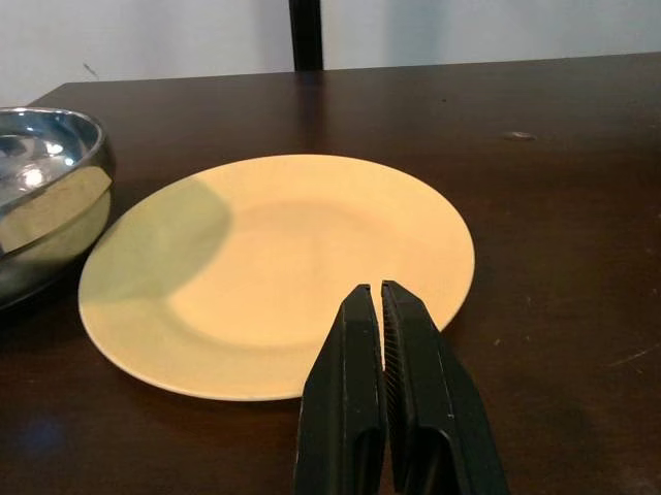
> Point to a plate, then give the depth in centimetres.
274,268, 25 centimeters
